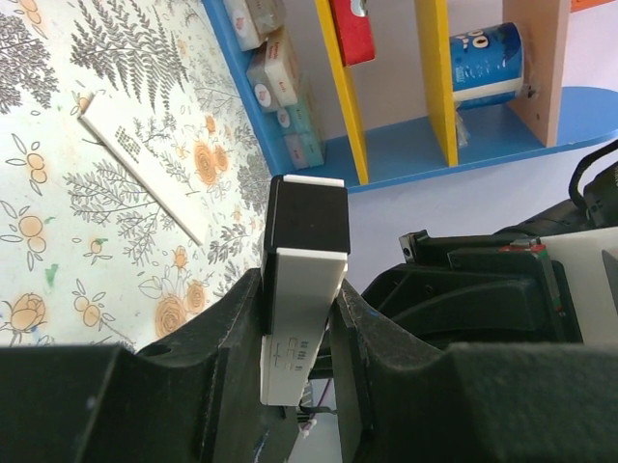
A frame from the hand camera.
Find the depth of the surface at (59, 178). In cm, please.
21.5 cm.
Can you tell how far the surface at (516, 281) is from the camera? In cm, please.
16.2 cm.
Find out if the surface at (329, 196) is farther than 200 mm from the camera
No.
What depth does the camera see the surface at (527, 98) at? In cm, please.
54.0 cm.
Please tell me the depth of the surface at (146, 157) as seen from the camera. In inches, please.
11.4 in.
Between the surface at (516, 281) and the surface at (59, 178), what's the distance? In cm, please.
24.4 cm.
